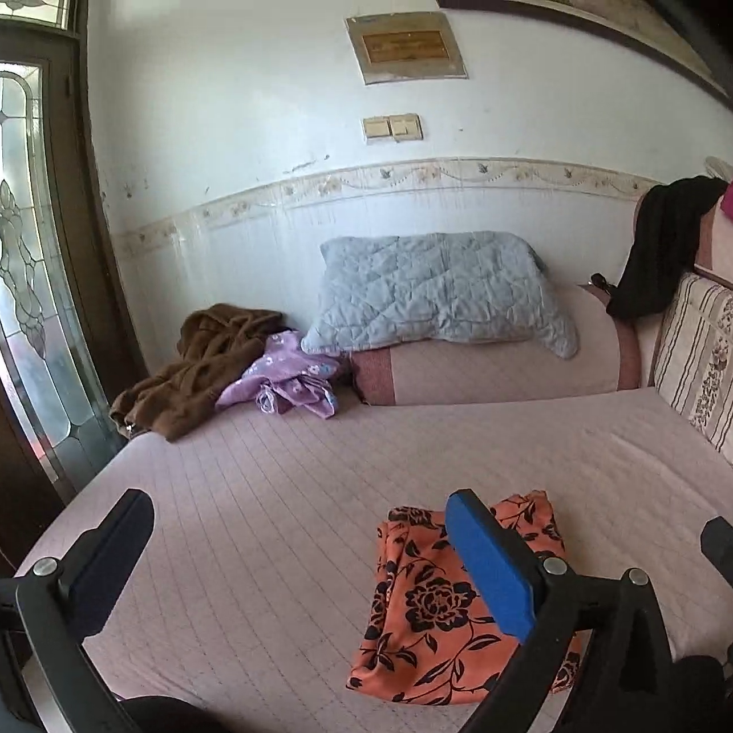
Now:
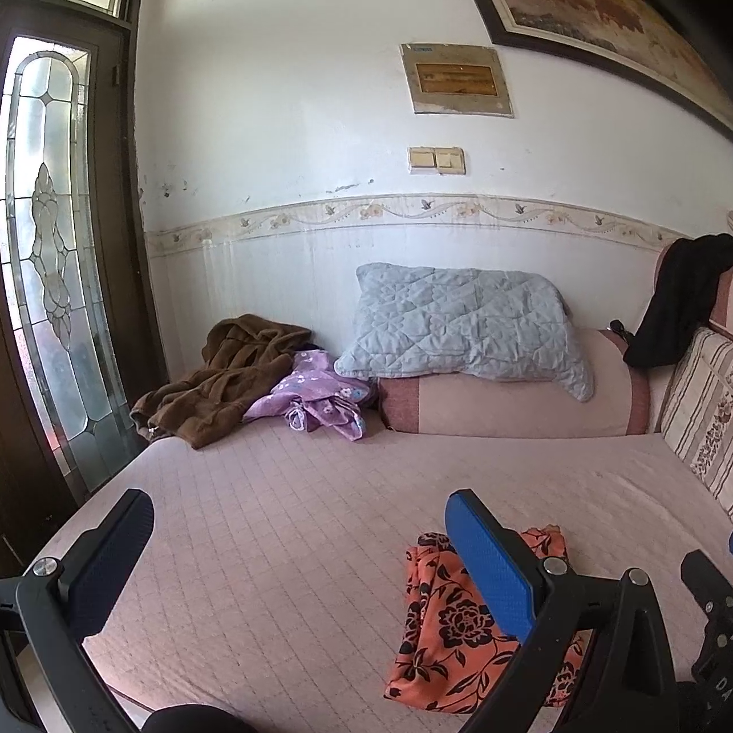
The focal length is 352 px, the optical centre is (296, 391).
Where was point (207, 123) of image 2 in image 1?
[162, 120]
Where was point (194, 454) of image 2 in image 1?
[169, 447]
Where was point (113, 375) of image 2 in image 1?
[92, 378]
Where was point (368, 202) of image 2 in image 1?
[325, 178]
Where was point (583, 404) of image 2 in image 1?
[568, 361]
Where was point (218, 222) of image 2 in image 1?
[181, 216]
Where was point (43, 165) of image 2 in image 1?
[4, 182]
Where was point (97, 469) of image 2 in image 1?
[85, 473]
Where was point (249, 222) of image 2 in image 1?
[211, 212]
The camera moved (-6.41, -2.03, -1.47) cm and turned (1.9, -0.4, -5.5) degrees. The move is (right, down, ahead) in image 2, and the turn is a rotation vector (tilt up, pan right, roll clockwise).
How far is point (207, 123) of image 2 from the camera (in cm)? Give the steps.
Same point in image 1: (162, 120)
Lens distortion: too large to triangulate
Depth by eye: about 96.7 cm
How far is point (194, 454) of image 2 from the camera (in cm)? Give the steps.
Same point in image 1: (169, 447)
Lens distortion: too large to triangulate
Depth by eye: about 77.5 cm
